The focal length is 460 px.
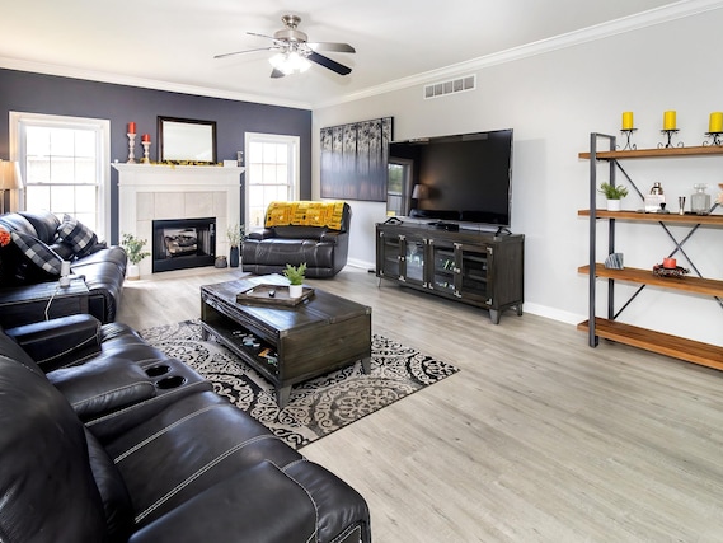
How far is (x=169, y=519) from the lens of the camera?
94 centimetres

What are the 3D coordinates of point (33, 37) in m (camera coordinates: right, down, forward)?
(-3.22, -2.30, 4.49)

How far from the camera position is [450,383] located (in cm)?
307

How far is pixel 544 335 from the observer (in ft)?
13.3

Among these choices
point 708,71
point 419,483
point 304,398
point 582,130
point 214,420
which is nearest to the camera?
point 214,420

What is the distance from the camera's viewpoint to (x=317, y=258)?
6.14 meters

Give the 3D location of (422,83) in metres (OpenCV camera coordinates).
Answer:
(0.76, -2.35, 5.71)

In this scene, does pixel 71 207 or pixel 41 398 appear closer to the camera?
pixel 41 398

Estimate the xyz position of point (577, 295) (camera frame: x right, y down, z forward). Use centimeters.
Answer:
(205, 23, 433)

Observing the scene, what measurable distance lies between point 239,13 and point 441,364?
3242 mm

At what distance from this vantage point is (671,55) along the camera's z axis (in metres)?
3.56

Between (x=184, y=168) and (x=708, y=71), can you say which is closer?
(x=708, y=71)

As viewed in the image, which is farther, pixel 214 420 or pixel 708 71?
pixel 708 71

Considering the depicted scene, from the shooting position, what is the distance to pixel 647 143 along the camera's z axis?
148 inches

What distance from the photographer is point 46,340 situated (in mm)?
2174

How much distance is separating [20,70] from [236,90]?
2633 millimetres

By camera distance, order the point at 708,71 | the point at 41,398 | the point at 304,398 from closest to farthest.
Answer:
the point at 41,398 → the point at 304,398 → the point at 708,71

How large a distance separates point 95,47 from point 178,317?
2.98m

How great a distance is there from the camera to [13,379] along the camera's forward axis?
92 centimetres

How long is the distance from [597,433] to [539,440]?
0.35 metres

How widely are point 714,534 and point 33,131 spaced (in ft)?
23.7

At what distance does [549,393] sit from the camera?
9.61 ft

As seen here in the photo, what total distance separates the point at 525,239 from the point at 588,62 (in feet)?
5.56
